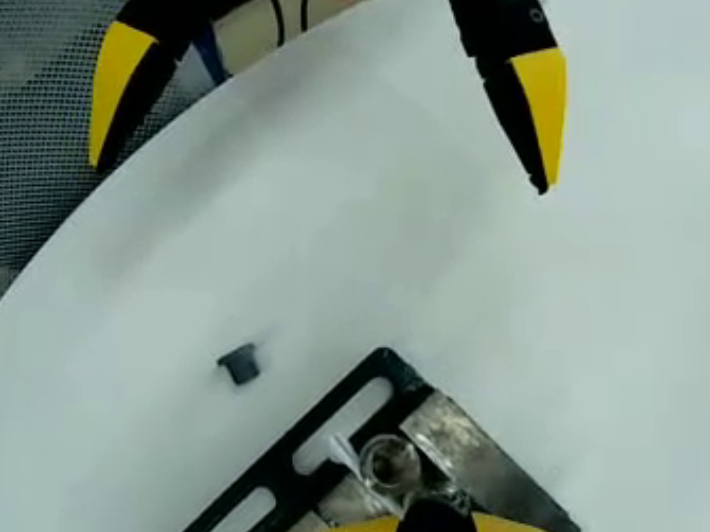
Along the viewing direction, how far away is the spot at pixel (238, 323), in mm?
203 mm
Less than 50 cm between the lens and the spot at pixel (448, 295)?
yes
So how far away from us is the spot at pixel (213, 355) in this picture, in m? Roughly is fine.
0.20 m
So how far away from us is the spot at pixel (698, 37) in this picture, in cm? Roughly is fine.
27 cm
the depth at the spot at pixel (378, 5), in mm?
273 mm
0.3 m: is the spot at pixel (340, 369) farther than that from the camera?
no
